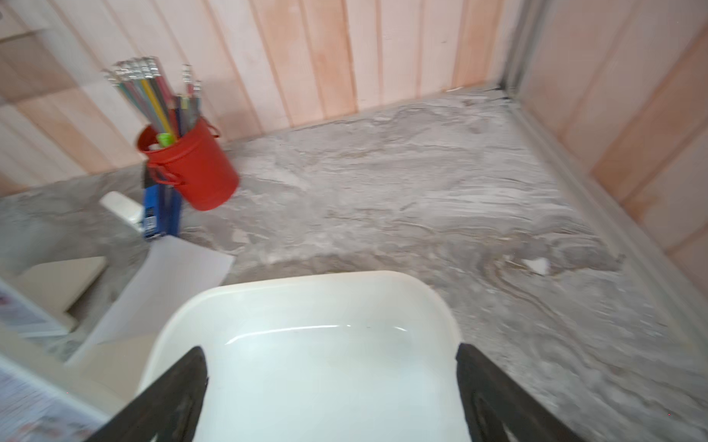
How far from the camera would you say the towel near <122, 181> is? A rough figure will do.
Not in the image.
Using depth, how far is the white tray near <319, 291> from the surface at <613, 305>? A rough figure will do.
Approximately 270 mm.
